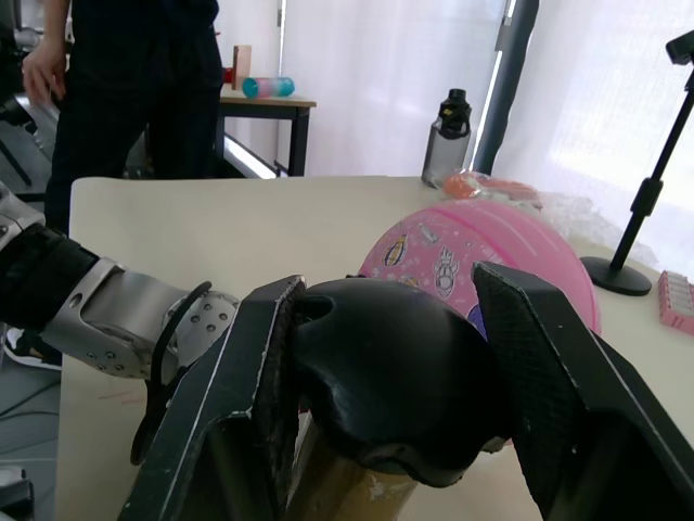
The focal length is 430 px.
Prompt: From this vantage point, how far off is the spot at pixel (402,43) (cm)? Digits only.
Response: 134.4

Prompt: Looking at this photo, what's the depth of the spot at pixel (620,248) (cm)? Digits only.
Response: 58.4

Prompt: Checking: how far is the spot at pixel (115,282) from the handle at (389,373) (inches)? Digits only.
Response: 9.8

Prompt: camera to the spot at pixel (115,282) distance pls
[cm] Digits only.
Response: 26.8

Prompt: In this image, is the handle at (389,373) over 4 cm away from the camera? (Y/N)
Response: Y

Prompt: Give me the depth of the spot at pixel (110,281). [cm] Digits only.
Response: 26.6

